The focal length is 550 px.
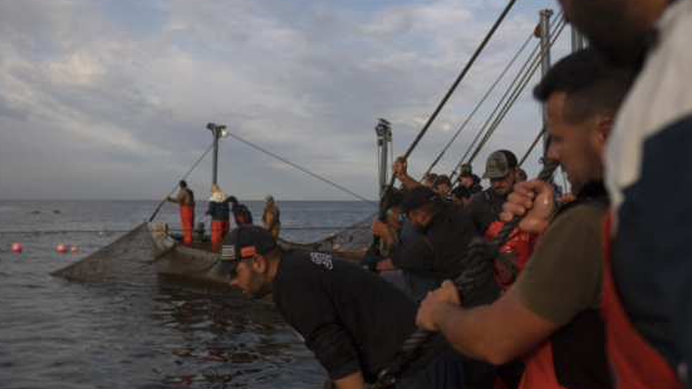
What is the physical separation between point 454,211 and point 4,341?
9776 millimetres

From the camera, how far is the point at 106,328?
461 inches

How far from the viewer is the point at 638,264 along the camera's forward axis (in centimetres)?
84

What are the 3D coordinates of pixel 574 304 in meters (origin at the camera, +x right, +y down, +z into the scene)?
(0.63, 0.30, 1.52)

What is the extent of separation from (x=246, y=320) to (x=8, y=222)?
200ft

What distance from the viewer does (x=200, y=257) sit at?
47.8 feet

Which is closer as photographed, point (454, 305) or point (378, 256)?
point (454, 305)

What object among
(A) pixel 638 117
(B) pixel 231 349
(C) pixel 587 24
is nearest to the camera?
(A) pixel 638 117

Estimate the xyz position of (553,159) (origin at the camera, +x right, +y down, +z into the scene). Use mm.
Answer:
(944, -156, 2525)

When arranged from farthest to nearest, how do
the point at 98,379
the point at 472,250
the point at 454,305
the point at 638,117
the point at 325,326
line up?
the point at 98,379
the point at 325,326
the point at 472,250
the point at 454,305
the point at 638,117

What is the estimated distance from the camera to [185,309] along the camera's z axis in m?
13.7

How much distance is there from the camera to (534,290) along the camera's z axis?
4.96ft

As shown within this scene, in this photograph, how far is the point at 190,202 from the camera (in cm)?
1662

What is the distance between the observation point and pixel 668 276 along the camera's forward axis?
0.65m

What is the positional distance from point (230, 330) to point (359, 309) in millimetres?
9280

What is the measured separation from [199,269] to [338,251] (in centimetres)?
421

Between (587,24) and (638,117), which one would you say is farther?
(587,24)

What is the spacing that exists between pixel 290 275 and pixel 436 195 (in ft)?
7.64

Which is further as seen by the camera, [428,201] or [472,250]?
[428,201]

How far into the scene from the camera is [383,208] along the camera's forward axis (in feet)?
19.1

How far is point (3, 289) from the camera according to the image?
16.3 meters

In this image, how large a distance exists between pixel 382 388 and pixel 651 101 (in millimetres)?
1979

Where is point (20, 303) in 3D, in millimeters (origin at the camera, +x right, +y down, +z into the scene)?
(-8654, 2894, 14203)
